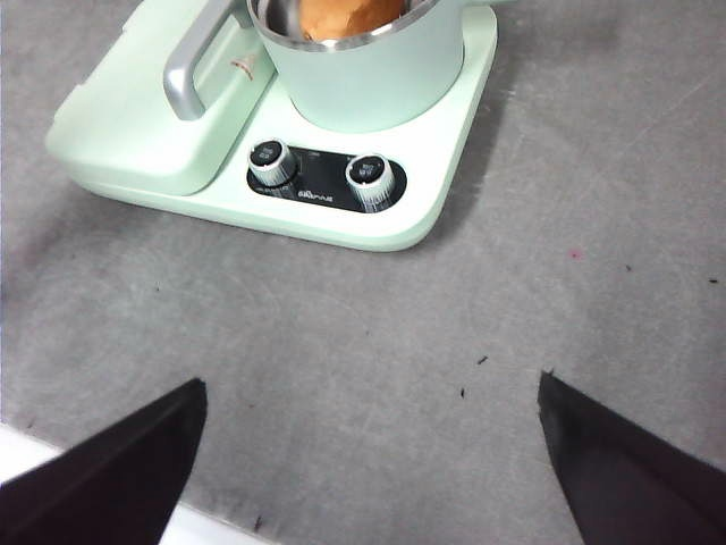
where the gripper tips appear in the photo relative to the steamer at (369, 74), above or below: Below.
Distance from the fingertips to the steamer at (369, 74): 289 millimeters.
